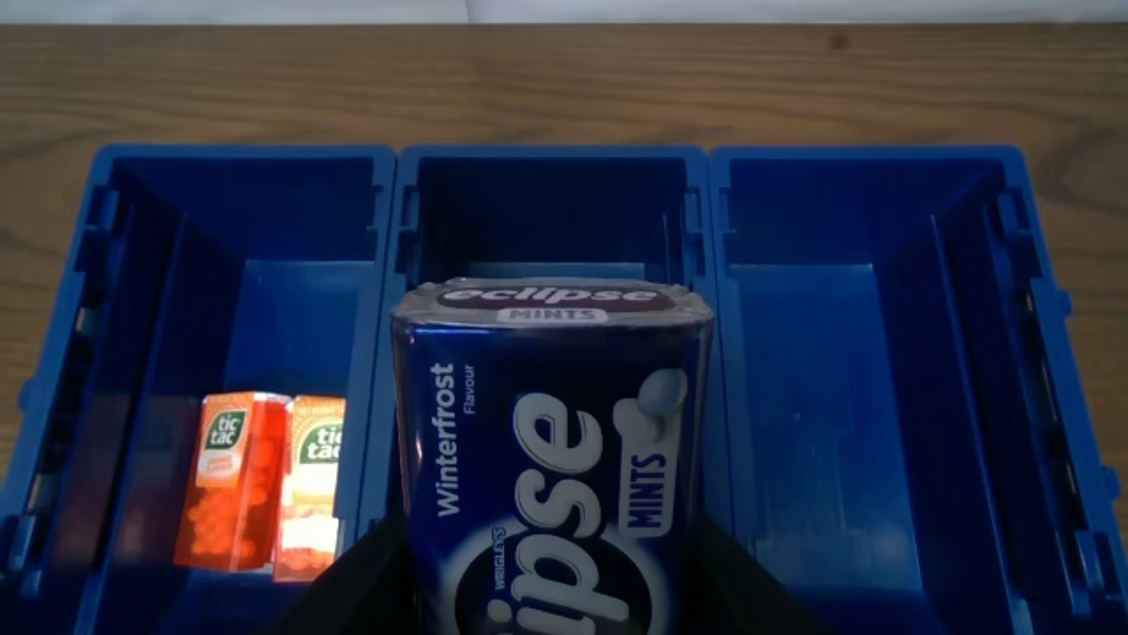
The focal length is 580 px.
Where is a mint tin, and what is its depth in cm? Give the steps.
Pixel: (556, 463)
Edges: (400, 456), (697, 456)
Apparent size = 697 − 400 = 297 px
Actual size ≈ 3.5 cm
Depth = focal length × actual size ÷ apparent size = 580 × 3.5 ÷ 297 = 6.8 cm
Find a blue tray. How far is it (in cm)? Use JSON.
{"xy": [866, 163], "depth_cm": 18.6}
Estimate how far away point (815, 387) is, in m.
0.240
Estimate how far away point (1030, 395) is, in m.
0.167
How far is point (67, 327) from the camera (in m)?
0.164
